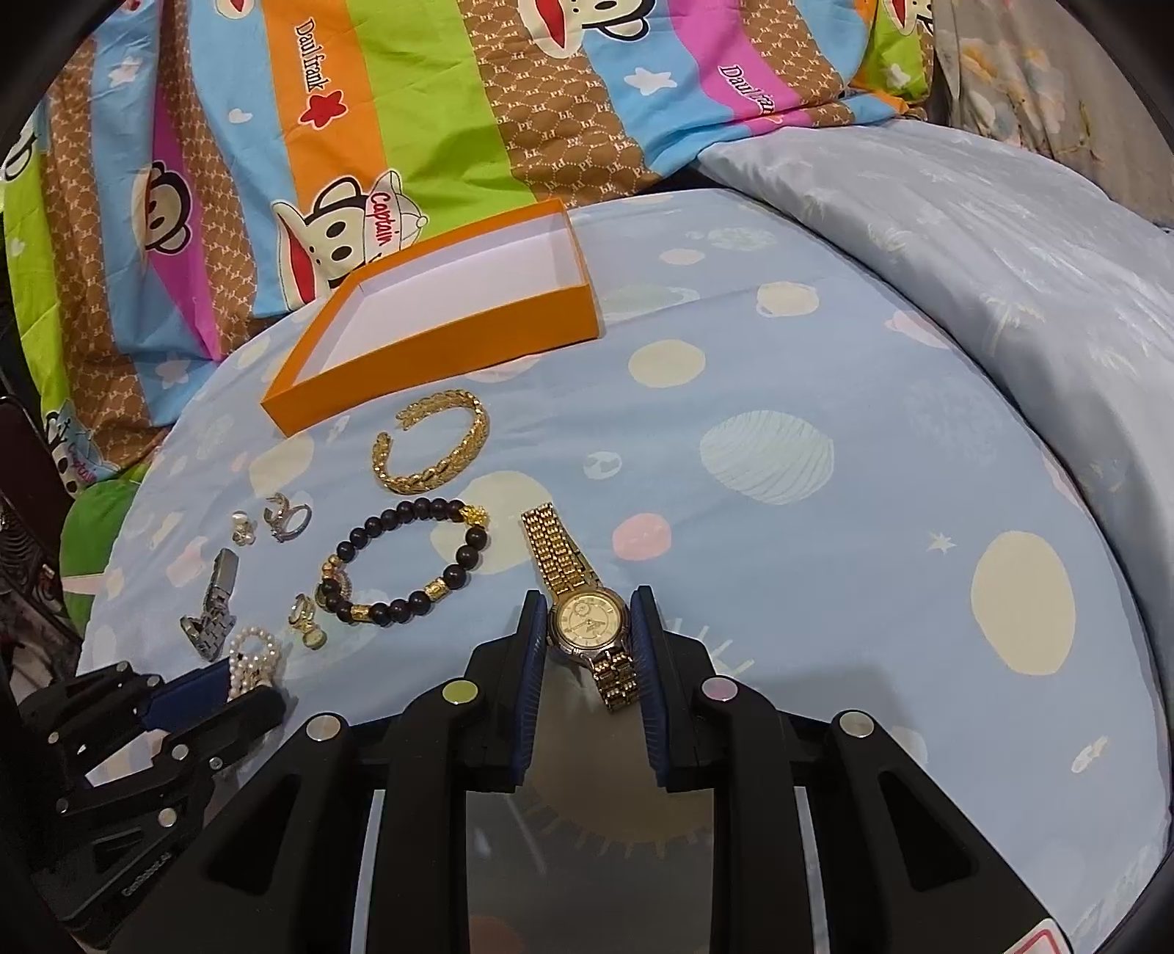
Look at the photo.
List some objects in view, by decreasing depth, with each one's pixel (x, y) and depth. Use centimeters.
- orange box: [495, 290], 29.7 cm
- silver ring: [278, 519], 19.9 cm
- gold bracelet: [453, 464], 18.5 cm
- gold earring: [301, 618], 15.6 cm
- black bead bracelet: [332, 593], 15.3 cm
- light blue blanket: [810, 483], 14.5 cm

